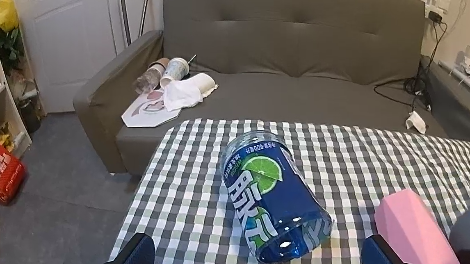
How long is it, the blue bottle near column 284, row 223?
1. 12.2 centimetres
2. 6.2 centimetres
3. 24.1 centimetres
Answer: 1
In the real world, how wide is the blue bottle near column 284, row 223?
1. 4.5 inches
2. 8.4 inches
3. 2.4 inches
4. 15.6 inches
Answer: 3
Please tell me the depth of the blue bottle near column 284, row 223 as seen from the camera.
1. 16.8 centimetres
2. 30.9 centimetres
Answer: 1
